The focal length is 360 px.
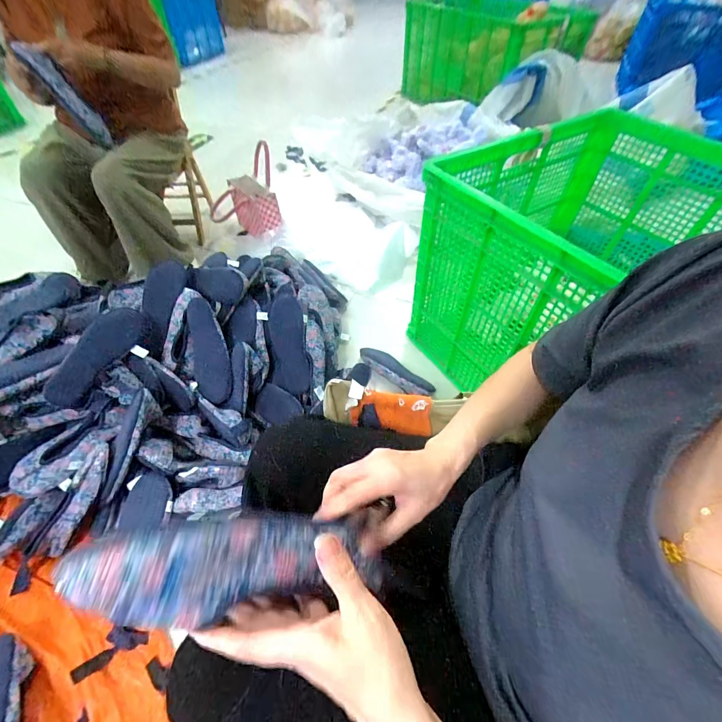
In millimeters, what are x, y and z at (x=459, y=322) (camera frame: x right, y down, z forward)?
(251, -97, 906)

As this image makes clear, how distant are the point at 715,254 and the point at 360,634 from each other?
0.325m

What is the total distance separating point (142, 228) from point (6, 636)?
1.141m

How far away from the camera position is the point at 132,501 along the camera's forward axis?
0.780m

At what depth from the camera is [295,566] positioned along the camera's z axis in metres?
0.272

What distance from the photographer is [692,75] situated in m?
1.572

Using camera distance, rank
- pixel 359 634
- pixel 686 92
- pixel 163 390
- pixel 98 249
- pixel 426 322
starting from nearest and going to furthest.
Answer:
pixel 359 634 < pixel 163 390 < pixel 426 322 < pixel 98 249 < pixel 686 92

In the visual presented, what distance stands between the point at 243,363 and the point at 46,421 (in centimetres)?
45.2

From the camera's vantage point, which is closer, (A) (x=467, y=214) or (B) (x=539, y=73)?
(A) (x=467, y=214)

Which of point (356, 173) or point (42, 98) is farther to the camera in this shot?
point (356, 173)

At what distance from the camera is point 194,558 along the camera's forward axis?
0.732ft

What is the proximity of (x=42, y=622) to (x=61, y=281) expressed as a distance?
3.240 feet

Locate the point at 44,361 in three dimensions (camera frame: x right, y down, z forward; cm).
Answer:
(-75.3, 0.2, 84.6)

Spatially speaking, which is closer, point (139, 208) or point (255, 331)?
point (255, 331)

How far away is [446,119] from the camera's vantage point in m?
1.579

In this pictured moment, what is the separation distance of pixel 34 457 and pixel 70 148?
1.158 m

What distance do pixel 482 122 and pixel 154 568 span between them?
2005 millimetres

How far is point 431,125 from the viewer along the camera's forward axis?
153.2 centimetres

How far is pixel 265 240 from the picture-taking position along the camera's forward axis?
1502 mm

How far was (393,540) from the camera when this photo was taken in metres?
0.328

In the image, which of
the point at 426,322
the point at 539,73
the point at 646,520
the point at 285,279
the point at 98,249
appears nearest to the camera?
the point at 646,520

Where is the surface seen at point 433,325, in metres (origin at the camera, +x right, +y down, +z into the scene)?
(0.203, -0.099, 0.992)

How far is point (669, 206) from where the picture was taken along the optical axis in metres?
1.413
